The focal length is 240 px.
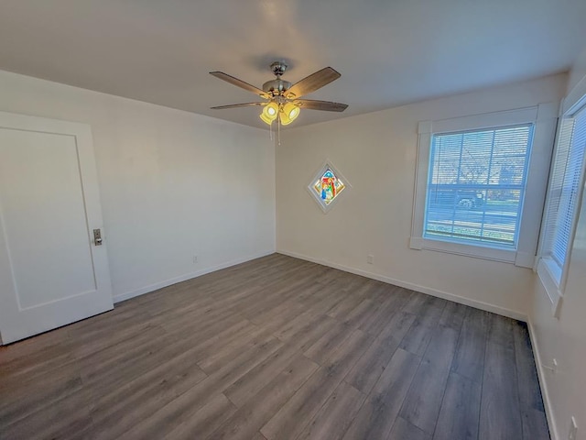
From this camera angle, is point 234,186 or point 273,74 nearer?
point 273,74

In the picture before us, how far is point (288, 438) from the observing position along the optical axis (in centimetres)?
143

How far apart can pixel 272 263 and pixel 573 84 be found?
13.9 ft

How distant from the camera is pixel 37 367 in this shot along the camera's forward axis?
6.54 feet

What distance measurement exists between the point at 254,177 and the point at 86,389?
11.8 ft

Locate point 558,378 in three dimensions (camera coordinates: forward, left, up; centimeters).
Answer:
(149, -168, -100)

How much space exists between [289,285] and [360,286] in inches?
41.6

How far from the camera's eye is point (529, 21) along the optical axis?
4.97ft

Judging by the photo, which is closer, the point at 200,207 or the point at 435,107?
the point at 435,107

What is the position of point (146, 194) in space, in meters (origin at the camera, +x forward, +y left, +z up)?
(3.23, 2.00, 0.35)

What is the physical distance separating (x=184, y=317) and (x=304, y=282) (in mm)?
1712

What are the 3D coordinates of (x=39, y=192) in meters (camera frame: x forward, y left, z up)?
(2.36, 2.54, 0.27)

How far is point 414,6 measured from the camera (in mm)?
1402

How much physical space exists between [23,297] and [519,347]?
4825 millimetres

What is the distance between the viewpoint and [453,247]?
300cm

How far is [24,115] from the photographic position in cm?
222

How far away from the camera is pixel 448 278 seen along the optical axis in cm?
309

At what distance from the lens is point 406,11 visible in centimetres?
144

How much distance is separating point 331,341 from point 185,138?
132 inches

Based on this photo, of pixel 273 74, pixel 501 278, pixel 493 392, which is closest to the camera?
pixel 493 392

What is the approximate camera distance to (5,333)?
224cm

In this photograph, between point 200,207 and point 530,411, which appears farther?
point 200,207

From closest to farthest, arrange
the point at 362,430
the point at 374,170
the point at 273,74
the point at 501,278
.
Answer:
the point at 362,430 → the point at 273,74 → the point at 501,278 → the point at 374,170
